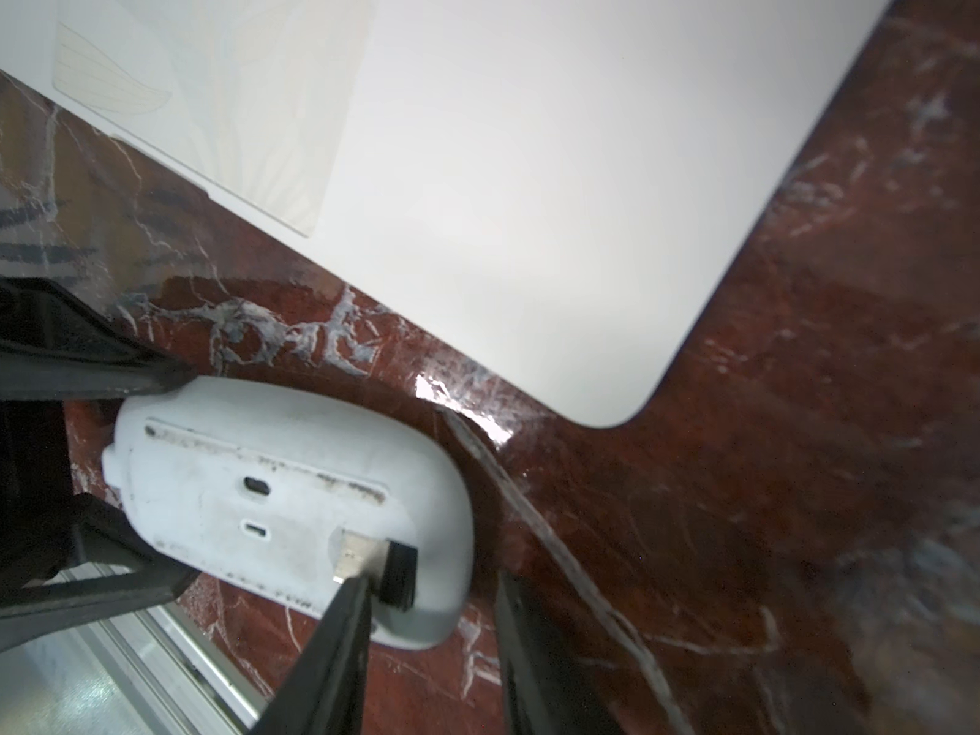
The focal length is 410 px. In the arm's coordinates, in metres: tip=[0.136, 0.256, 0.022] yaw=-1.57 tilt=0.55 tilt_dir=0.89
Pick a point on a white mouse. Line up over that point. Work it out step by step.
White mouse: pixel (269, 502)
Where the gripper would land: (435, 597)
Gap right in the picture ~ -0.041 m
Gap up in the picture ~ 0.017 m
Picture right, in the arm's axes = (cos(yaw), sin(yaw)) = (cos(-1.57), sin(-1.57)) = (0.001, -1.000)
Picture up, in the arm's axes = (-sin(yaw), cos(yaw)) = (1.000, 0.001)
Move = gap right * picture right + gap up * picture up = -0.041 * (0.001, -1.000) + 0.017 * (1.000, 0.001) = (0.017, 0.041) m
Target = tip + move = (0.136, 0.256) + (0.017, 0.041) = (0.153, 0.297) m
Distance to move = sqrt(0.017**2 + 0.041**2) = 0.044 m
Lined up before the move (within 0.02 m)? 0.044 >= 0.02, so no
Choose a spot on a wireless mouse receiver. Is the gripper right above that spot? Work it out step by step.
Wireless mouse receiver: pixel (376, 563)
Where the gripper would land: (435, 597)
Gap right in the picture ~ -0.012 m
Gap up in the picture ~ 0.008 m
Picture right, in the arm's axes = (cos(yaw), sin(yaw)) = (cos(-1.57), sin(-1.57)) = (0.001, -1.000)
Picture up, in the arm's axes = (-sin(yaw), cos(yaw)) = (1.000, 0.001)
Move = gap right * picture right + gap up * picture up = -0.012 * (0.001, -1.000) + 0.008 * (1.000, 0.001) = (0.008, 0.012) m
Target = tip + move = (0.136, 0.256) + (0.008, 0.012) = (0.144, 0.268) m
Distance to move = sqrt(0.008**2 + 0.012**2) = 0.014 m
Lined up (within 0.02 m)? 0.014 < 0.02, so yes
